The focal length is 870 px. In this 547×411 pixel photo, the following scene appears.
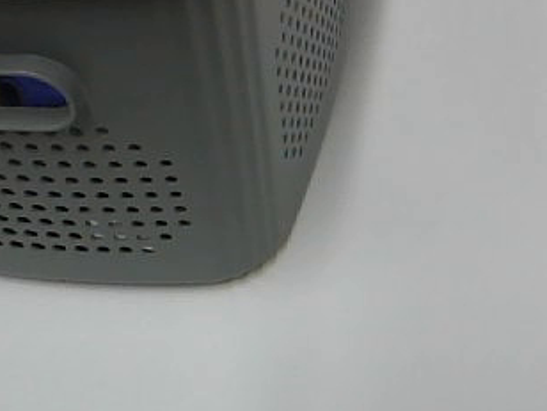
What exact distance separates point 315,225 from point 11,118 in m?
0.172

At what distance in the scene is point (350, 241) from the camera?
0.445 meters

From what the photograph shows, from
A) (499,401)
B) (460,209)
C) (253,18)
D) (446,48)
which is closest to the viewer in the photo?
(253,18)

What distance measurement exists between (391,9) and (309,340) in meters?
0.247

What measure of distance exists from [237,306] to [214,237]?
4.6cm

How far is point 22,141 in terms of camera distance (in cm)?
35.0

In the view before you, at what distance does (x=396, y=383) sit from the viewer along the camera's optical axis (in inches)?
15.44

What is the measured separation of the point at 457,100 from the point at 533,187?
76mm

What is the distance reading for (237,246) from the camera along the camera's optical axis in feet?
1.339

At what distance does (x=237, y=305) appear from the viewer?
427 millimetres

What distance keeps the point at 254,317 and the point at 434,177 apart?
0.126 meters

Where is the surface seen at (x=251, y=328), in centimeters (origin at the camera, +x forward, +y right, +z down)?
(41.8, -1.0, 5.8)

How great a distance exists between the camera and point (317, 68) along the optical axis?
43.9 centimetres

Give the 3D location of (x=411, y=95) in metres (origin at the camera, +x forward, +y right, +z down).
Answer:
(0.509, 0.081, -0.064)

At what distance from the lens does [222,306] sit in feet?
1.402

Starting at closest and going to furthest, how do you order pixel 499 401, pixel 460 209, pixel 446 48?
pixel 499 401 < pixel 460 209 < pixel 446 48

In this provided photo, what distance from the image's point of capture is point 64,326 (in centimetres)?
42.9

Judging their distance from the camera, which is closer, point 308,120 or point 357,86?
point 308,120

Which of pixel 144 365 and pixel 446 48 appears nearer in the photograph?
pixel 144 365

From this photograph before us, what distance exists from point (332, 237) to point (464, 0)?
8.14 inches

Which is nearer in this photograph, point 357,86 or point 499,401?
point 499,401

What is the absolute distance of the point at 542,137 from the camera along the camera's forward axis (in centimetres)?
47.8

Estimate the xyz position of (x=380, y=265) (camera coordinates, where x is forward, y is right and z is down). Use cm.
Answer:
(43.4, 5.4, 3.0)
